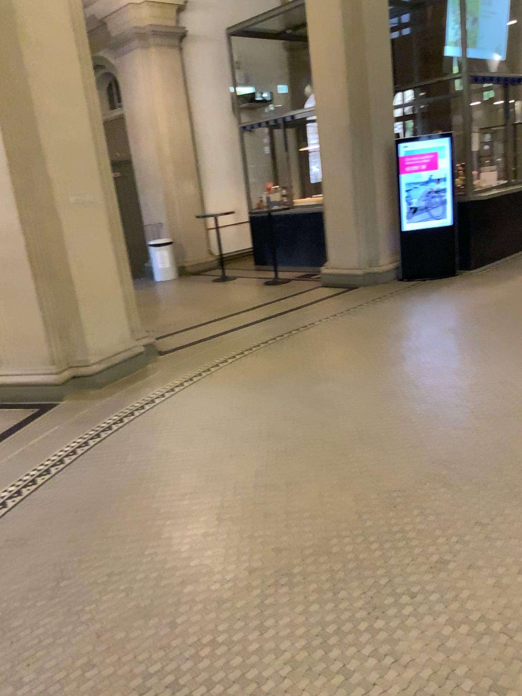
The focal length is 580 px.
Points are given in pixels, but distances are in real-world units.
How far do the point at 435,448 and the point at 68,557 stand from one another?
77.5 inches

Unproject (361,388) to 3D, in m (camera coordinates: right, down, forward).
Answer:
(0.74, 0.35, 4.20)

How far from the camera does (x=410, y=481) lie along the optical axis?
115 inches

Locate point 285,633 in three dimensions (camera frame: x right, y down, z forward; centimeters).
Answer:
(9, 104, 206)

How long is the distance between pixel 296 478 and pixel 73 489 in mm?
1261

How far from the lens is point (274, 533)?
2.64 meters

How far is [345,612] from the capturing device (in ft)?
6.95

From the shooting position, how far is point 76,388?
4914 millimetres

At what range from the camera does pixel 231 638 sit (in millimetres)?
2064

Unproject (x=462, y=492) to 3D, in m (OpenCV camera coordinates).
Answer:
(0.96, 0.72, 2.76)

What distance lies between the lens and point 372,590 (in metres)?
2.20

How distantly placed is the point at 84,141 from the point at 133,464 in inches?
111

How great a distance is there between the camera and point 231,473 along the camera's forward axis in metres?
3.23

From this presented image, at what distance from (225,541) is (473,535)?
42.1 inches

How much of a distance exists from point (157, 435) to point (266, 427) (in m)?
0.73

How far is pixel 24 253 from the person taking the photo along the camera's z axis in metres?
4.63

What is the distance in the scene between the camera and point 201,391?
4.55 metres

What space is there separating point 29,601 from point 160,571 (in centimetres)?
54
